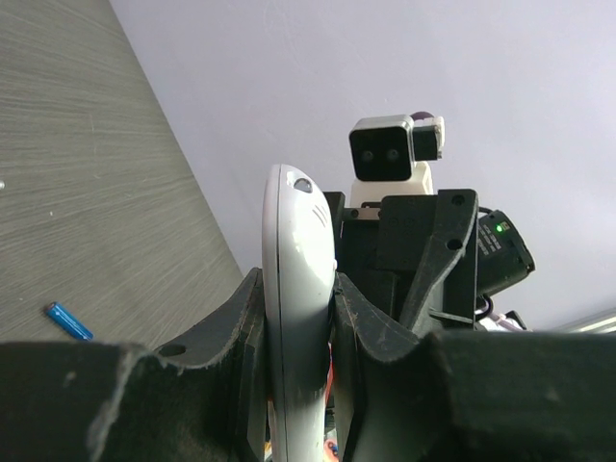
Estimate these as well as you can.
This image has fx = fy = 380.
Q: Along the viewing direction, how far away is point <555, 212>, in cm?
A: Looks like 72.4 cm.
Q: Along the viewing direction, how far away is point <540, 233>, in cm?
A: Looks like 73.4 cm.
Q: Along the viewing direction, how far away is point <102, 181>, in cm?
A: Looks like 42.7 cm.
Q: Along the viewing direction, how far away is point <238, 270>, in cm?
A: Looks like 72.3 cm.
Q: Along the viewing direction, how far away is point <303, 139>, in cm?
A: Looks like 71.0 cm.
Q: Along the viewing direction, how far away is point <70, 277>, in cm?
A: Looks like 32.9 cm.
